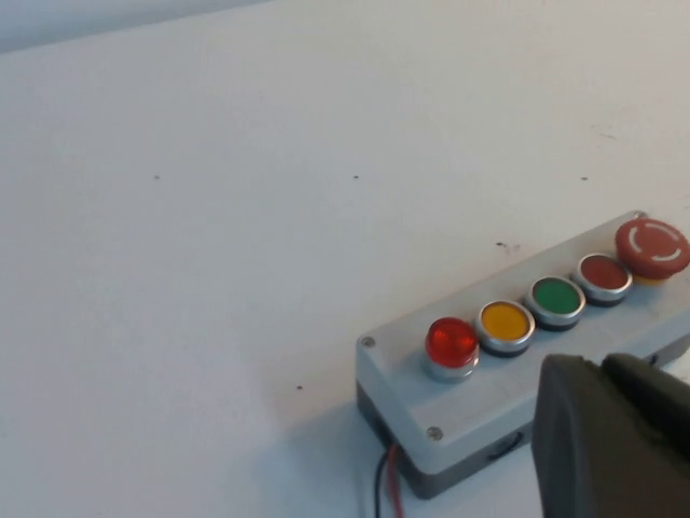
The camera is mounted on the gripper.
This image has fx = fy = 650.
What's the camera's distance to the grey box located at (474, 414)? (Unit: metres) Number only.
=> 0.320
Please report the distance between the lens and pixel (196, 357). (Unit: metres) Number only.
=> 0.442
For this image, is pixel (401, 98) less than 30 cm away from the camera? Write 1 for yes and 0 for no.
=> 0
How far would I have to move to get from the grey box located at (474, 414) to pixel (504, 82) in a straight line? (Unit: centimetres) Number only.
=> 39.3
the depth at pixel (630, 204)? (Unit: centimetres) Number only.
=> 50.2
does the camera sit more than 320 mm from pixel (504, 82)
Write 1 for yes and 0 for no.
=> 1
